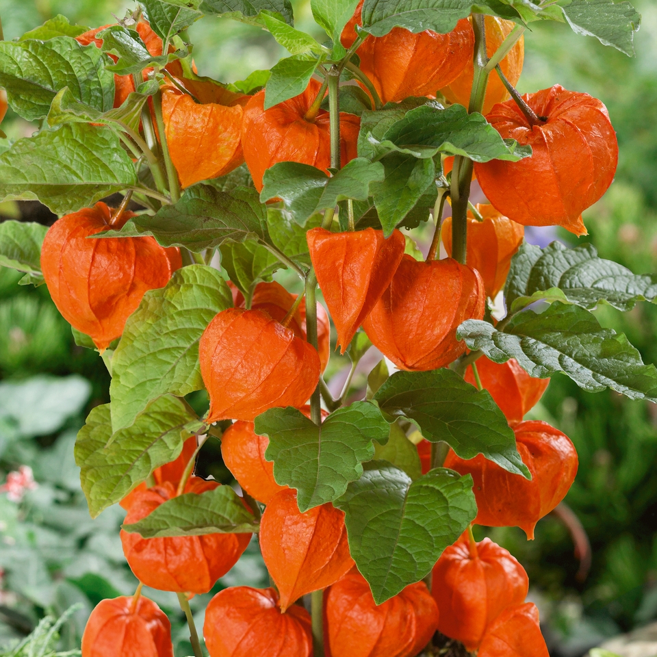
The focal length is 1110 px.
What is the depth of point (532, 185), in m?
0.375
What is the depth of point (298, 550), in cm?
38.6
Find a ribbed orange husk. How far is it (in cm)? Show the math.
Pixel: (552, 159)
Edge pixels: (517, 221), (588, 95)
Size in the image = √((588 − 517)² + (221 − 95)²) = 145 px
True size ≈ 4.9 cm
Distance = focal length × true size ÷ size in the image = 1110 × 4.9 ÷ 145 = 37.5 cm
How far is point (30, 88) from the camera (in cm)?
39.5
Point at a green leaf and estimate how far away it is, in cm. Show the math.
Pixel: (165, 341)
Edge pixels: (113, 428), (211, 267)
Size in the image = √((211 − 113)² + (428 − 267)²) = 188 px
True size ≈ 6.7 cm
Distance = focal length × true size ÷ size in the image = 1110 × 6.7 ÷ 188 = 39.6 cm
